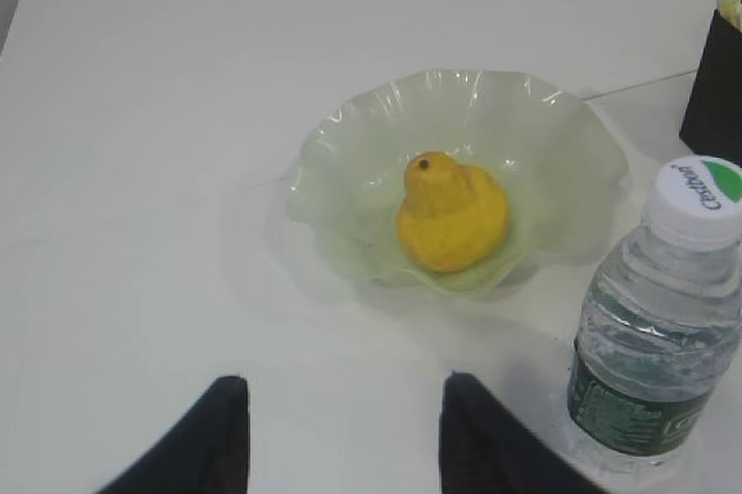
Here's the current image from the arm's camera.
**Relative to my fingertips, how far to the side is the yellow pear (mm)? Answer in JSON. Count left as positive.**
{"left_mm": -71}

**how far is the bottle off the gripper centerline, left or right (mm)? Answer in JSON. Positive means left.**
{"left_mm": -124}

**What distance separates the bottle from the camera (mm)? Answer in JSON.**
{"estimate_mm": 247}

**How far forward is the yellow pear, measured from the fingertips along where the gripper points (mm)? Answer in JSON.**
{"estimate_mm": 273}

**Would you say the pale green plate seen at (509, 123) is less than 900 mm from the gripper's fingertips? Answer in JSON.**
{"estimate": true}

